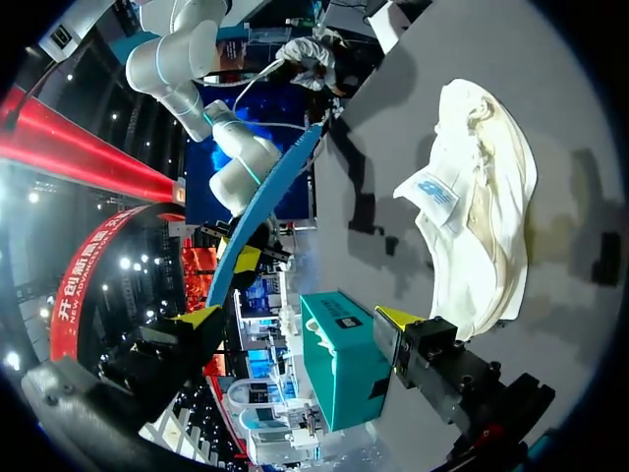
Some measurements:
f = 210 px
Point [424, 131] — depth? No need to be exact. Say it as you would aloud.
Twenty-eight centimetres

nearer the camera? point [242, 324] or point [409, 306]
Point [409, 306]

So which is further, point [432, 117] or point [175, 257]?
Point [175, 257]

distance from camera to point [403, 140]? No need to be exact. Say it as you would aloud.
Thirty-three centimetres

Need depth of point [425, 115] from the camera. No need to be exact. Say it as you would aloud.
Twenty-six centimetres

How far would I have to move to get from point [432, 117] to point [424, 131] in a straight line? No need to be exact. Say it as you would aloud.
Three centimetres

Give me the direct distance from point [425, 115] to point [175, 257]. No need to be exact. Say it as you would aloud.
Seven hundred fifty-four centimetres

